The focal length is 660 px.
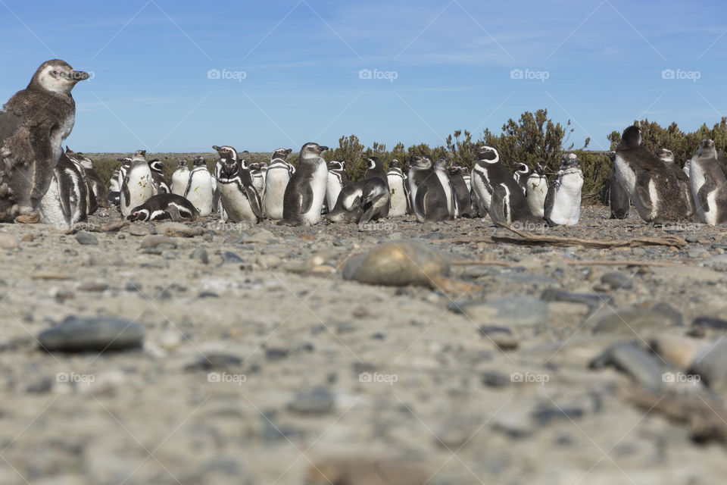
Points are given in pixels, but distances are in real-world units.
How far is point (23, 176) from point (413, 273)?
562 cm

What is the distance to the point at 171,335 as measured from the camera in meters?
2.52

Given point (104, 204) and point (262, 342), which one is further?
point (104, 204)

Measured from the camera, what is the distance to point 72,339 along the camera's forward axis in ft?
7.74

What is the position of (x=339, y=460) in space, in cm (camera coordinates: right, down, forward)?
(-6, 51, 155)

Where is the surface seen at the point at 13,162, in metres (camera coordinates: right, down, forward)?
(-3.83, -0.87, 7.25)

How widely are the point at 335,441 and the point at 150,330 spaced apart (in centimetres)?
127

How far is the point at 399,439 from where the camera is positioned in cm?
167

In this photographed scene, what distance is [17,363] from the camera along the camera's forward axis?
87.7 inches

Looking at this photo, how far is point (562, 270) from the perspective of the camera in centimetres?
430

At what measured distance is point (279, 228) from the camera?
10.8m

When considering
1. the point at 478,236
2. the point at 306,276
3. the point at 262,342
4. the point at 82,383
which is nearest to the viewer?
the point at 82,383

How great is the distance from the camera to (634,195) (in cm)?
1110

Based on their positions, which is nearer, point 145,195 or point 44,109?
point 44,109

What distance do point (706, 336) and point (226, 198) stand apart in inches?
407

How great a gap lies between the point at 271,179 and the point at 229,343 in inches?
414

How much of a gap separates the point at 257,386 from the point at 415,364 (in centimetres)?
56

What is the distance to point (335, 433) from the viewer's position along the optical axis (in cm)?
171

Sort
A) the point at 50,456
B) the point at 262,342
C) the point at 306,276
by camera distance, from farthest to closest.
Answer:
the point at 306,276, the point at 262,342, the point at 50,456

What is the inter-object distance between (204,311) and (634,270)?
2926 millimetres

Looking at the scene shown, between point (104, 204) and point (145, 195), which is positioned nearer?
point (145, 195)

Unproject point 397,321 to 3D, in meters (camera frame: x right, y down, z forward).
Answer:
(0.15, 0.35, 2.90)

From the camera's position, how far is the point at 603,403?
190 cm
